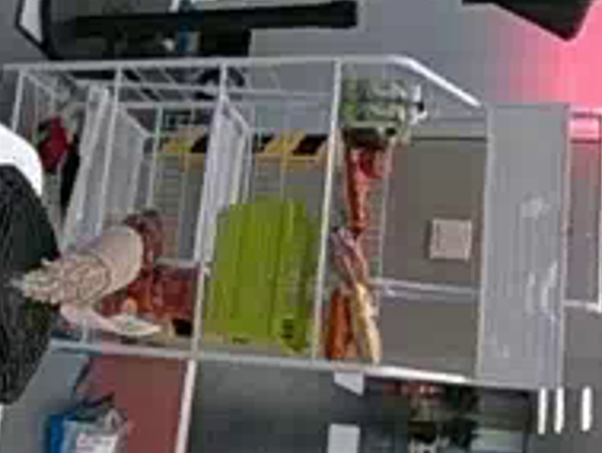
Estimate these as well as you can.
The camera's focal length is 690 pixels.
Let me know how far beyond the spot at pixel (351, 285) the spot at pixel (508, 46) sits along the viewing direction.
(1) 5.99 m
(2) 3.15 m
(3) 1.65 m
(4) 0.87 m
Answer: (4)
What's the z-distance of the spot at pixel (441, 228) from the camera?
(1) 1.21 m
(2) 2.17 m
(3) 0.68 m
Answer: (2)
How much distance separates the camera from the spot at pixel (511, 346)?
(1) 0.74 m
(2) 1.60 m
Answer: (2)
What distance is the spot at pixel (485, 435) from the camera at?
(1) 7.36 m
(2) 14.04 m
Answer: (2)
